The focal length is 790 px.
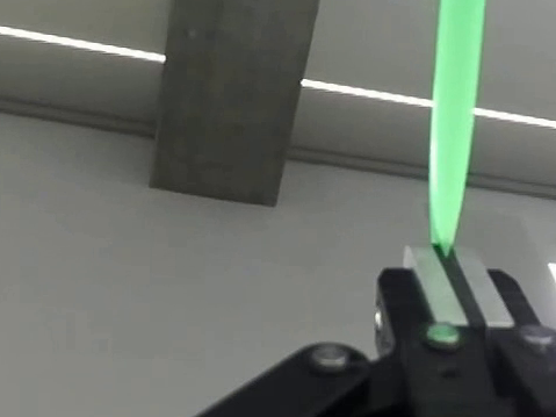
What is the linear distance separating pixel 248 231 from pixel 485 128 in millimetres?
1485

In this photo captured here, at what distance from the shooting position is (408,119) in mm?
4024

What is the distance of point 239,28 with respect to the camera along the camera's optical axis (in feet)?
10.47

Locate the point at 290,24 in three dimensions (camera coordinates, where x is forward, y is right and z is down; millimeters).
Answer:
(3183, 53, -738)

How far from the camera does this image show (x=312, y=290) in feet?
10.33

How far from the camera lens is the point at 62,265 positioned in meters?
2.93

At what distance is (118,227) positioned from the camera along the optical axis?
10.586 feet

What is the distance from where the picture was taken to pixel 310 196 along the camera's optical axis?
3818 millimetres

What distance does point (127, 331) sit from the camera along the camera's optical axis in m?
2.71

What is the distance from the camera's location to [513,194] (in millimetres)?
4260

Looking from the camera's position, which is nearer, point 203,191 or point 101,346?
point 101,346

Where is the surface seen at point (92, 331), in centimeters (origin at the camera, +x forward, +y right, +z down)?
(266.7, -61.9, 41.1)

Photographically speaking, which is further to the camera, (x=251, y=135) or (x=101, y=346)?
(x=251, y=135)

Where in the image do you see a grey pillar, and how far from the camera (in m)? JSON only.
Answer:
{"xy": [242, 62], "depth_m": 3.269}

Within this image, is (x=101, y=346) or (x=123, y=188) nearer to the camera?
(x=101, y=346)

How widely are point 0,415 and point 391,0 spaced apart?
248.7cm

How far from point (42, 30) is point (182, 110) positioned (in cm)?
89.3

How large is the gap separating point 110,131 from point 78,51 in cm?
42.0
